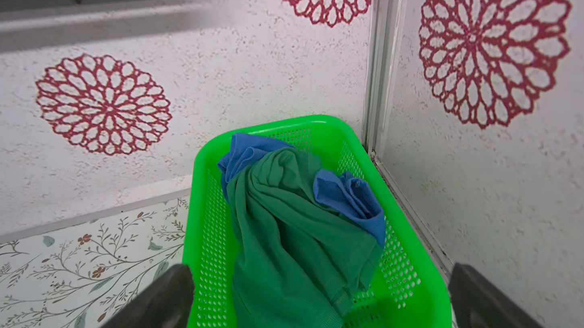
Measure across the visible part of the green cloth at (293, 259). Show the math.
Actual size ≈ 19.2 cm
Edges: (235, 263), (380, 255)
Size in the image = √((380 - 235)² + (263 - 255)²) = 145 px
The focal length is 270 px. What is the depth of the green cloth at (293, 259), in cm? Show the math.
Distance from the camera = focal length × actual size / size in the image = 270 × 19.2 / 145 = 35.8 cm
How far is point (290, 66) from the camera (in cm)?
48.5
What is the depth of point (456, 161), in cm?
39.5
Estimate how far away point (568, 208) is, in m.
0.258
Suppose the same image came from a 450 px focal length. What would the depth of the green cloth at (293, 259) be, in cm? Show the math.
Distance from the camera = focal length × actual size / size in the image = 450 × 19.2 / 145 = 59.6 cm
